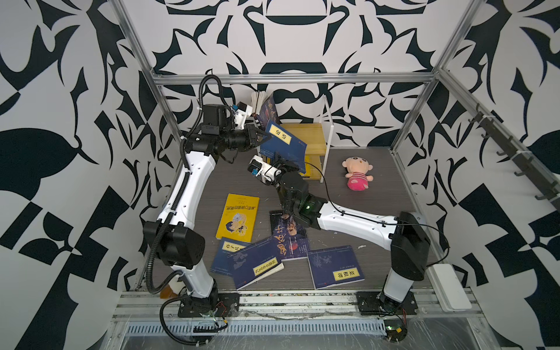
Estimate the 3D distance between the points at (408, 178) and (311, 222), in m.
0.84
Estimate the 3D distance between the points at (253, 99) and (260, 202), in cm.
45.5
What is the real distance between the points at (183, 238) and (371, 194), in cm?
90.1
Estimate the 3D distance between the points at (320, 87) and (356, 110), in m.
0.23
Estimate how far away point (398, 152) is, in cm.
127.7
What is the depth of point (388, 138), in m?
1.24
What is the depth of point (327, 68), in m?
0.95
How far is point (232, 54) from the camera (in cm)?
89.1
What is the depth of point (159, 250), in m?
0.47
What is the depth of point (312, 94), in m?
1.04
